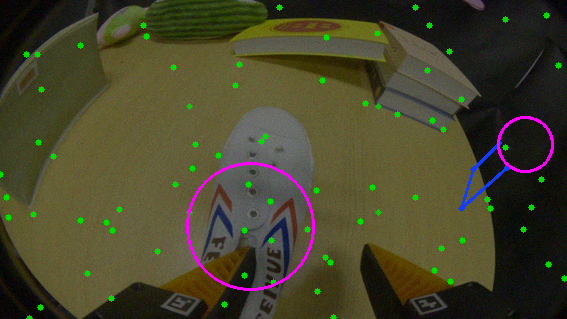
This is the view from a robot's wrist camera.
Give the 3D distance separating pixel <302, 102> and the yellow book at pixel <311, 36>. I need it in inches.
About 5.5 in
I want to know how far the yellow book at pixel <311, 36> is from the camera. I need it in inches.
About 11.8 in
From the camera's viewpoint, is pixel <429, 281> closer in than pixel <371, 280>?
Yes
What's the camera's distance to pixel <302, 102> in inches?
About 12.3 in
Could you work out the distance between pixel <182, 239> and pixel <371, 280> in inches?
About 6.7 in
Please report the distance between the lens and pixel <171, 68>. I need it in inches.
About 12.2 in
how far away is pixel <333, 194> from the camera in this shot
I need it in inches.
About 8.9 in
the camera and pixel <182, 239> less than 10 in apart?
Yes
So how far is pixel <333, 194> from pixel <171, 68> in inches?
About 14.2 in
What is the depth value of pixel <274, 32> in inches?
About 13.0 in
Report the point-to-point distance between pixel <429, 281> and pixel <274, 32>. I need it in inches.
About 17.5 in
